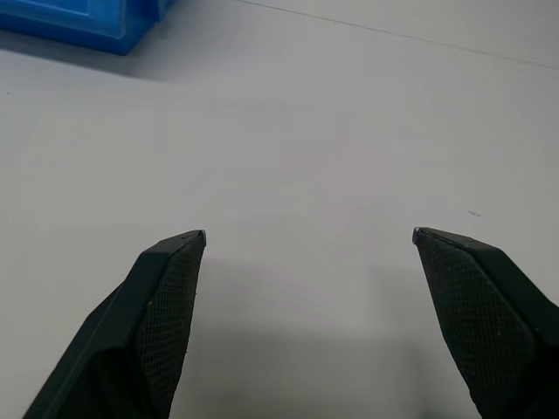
<question>Report the depth value at point <491, 353>. Measure in centimetres. Just the number.</question>
<answer>6.7</answer>
<question>how far apart point <468, 368> and point <478, 276>
Measure in centimetres. Just the number.</question>
<answer>2.1</answer>
<question>Estimate the distance from the camera to point <452, 328>. Measure in centimetres. Just the number.</question>
<answer>8.2</answer>
<question>Along the viewing direction, how far away is point <530, 290> in centimetres? Just the number.</question>
<answer>6.4</answer>
<question>Could you estimate how far point <478, 276> is from the camera in centimetres? Just the number.</question>
<answer>7.1</answer>
<question>What's the z-distance of point <500, 273> from the camera in centimetres? Just the number.</question>
<answer>6.8</answer>
<question>What's the z-distance of point <118, 48> from the camera in centimetres? Just the number.</question>
<answer>17.8</answer>
<question>Say how far point <491, 353> is from point <530, 290>. Measure in centimetres. Just the number.</question>
<answer>1.5</answer>
